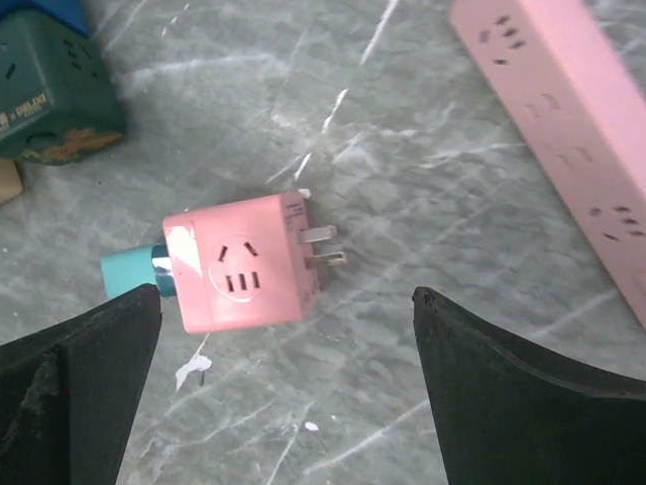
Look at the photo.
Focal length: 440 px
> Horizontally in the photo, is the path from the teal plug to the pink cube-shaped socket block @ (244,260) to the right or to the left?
right
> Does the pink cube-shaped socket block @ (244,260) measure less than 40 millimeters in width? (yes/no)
no
